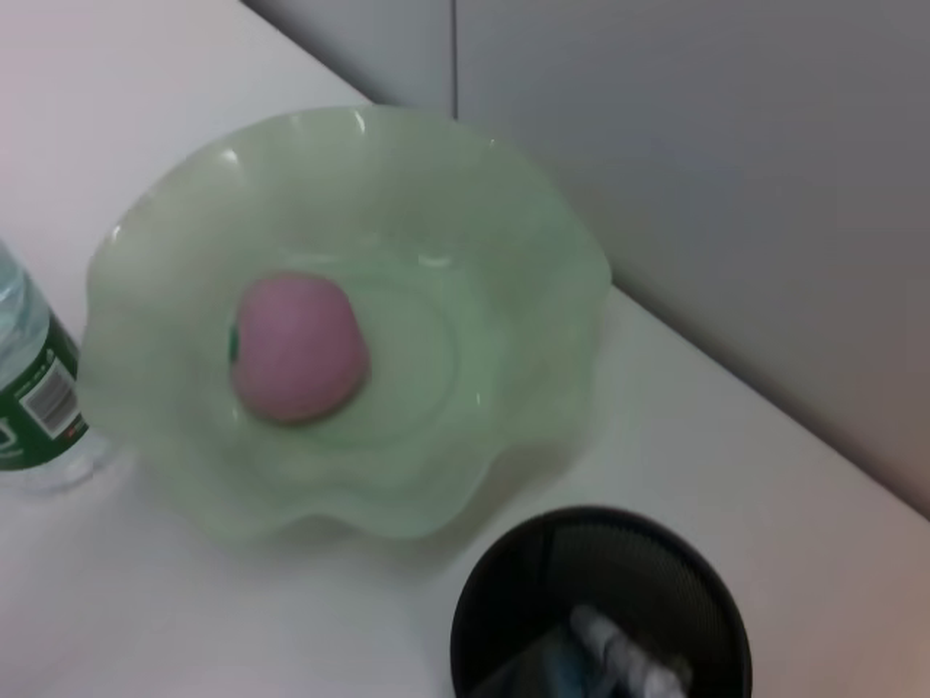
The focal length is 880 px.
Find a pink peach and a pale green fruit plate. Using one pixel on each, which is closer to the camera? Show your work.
Pink peach: at (297, 346), depth ≈ 36.0 cm
Pale green fruit plate: at (536, 278), depth ≈ 39.9 cm
Compare the depths: 36.0 < 39.9
Closer: pink peach
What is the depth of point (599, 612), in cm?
29.6
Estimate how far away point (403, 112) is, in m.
0.418
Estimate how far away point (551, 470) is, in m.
0.385
